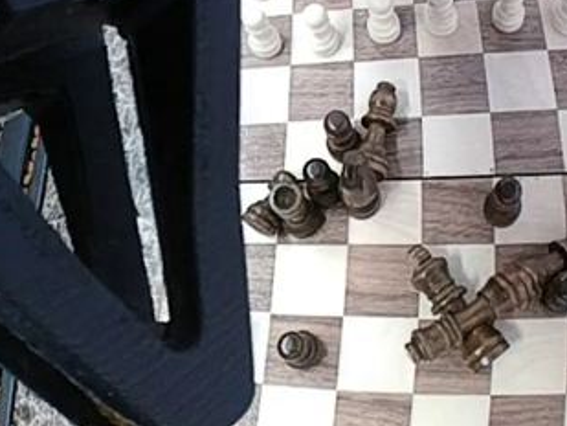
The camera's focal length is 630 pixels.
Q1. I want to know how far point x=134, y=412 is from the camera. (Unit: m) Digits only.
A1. 0.076

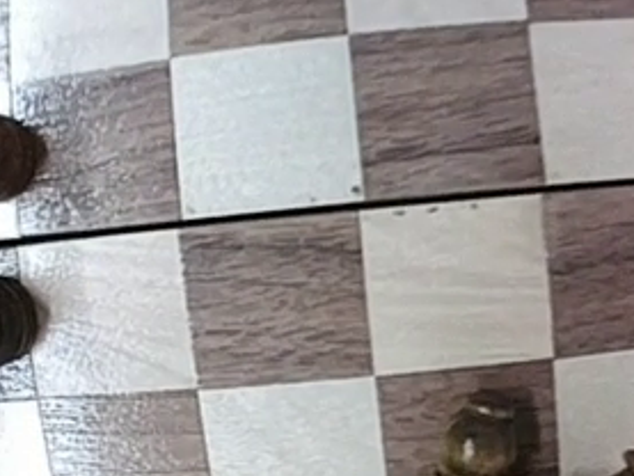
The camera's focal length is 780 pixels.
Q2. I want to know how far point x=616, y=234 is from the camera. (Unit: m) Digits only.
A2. 0.127

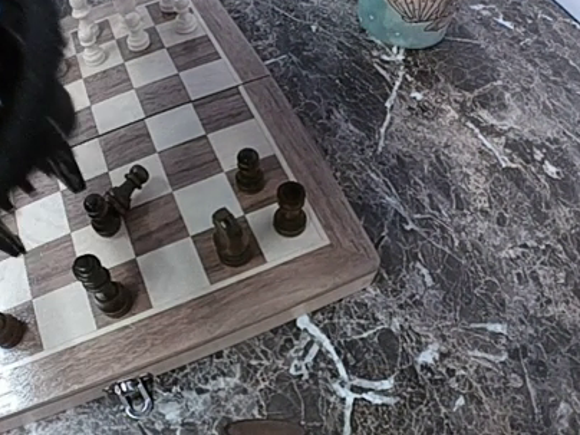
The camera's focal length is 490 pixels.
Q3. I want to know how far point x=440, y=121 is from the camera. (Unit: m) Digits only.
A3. 0.328

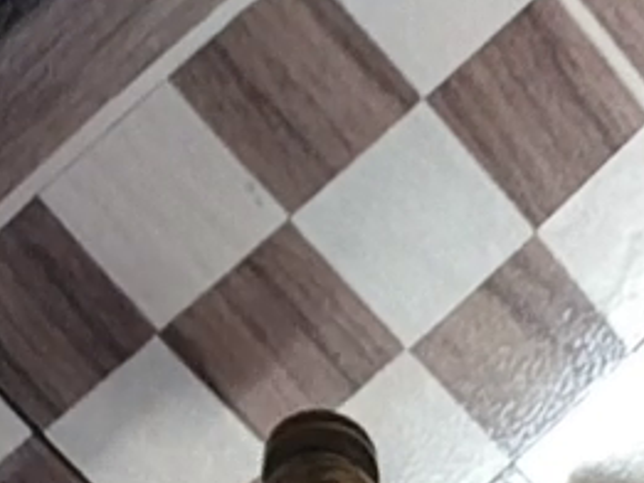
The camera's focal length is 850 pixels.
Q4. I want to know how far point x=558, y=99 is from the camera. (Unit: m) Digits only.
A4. 0.141

